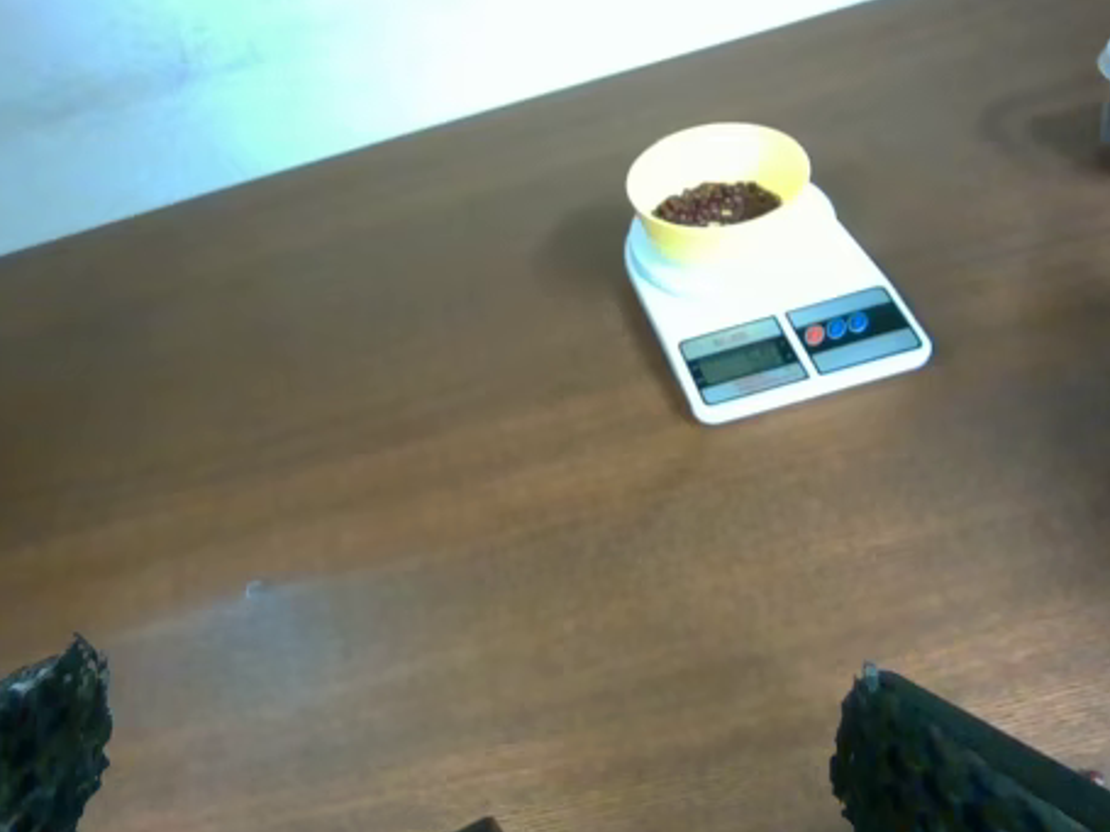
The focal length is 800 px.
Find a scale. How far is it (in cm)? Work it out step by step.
Position in the image: (786, 325)
Opposite edges: (654, 329), (877, 266)
Apparent size = √((877 − 654)² + (329 − 266)²) = 232 px
True size ≈ 15.6 cm
Depth = focal length × true size / apparent size = 800 × 15.6 / 232 = 53.8 cm
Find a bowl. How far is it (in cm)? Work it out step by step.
Position in the image: (720, 152)
Opposite edges: (628, 192), (803, 192)
Apparent size = 803 − 628 = 175 px
True size ≈ 11.8 cm
Depth = focal length × true size / apparent size = 800 × 11.8 / 175 = 53.9 cm
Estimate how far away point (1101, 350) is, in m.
0.482
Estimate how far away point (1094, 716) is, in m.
0.357
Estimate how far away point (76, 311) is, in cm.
74.3
